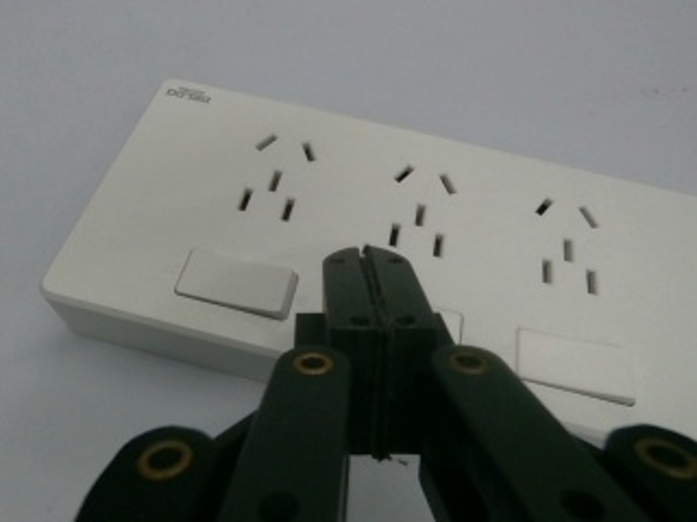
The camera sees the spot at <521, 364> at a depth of 5 in.
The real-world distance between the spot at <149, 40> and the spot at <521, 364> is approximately 8 in.
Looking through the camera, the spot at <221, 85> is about 8 in away.
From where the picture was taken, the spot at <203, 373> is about 5 in away.
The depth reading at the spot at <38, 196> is 6 in.
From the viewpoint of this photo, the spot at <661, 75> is 9 in away.
